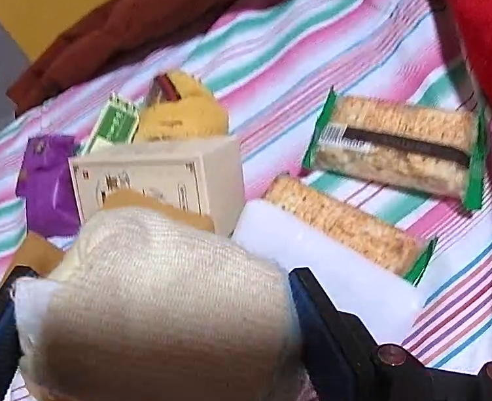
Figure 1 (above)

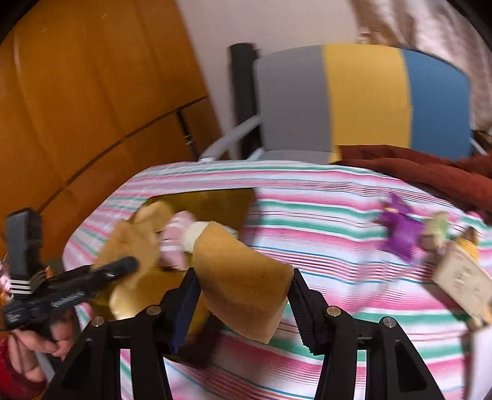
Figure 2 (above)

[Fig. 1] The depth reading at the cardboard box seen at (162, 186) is 0.205 m.
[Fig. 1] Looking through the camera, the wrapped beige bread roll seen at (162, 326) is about 0.087 m away.
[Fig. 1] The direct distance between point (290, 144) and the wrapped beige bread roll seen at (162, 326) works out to 0.196 m.
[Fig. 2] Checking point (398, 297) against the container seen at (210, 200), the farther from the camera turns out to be the container seen at (210, 200).
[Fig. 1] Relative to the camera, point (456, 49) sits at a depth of 0.246 m.
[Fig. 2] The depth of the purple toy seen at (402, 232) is 0.200 m.
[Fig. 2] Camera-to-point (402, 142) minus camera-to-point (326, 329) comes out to 0.580 m.
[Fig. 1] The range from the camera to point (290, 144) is 0.266 m.
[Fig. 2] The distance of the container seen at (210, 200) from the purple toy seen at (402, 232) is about 0.325 m.
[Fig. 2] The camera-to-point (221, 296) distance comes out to 0.093 m.
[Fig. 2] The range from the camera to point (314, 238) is 0.273 m.
